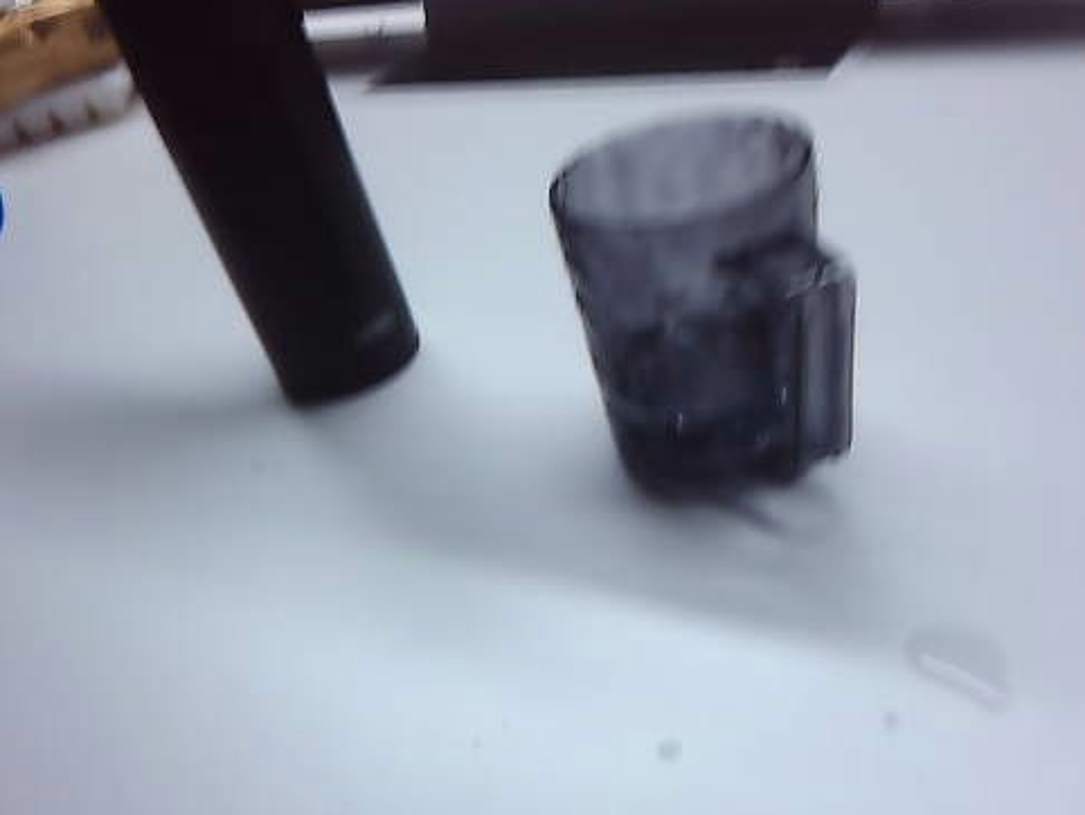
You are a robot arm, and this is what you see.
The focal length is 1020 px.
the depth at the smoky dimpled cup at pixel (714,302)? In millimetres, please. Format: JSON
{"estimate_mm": 282}

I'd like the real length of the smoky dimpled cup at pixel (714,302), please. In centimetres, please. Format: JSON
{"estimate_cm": 11.7}

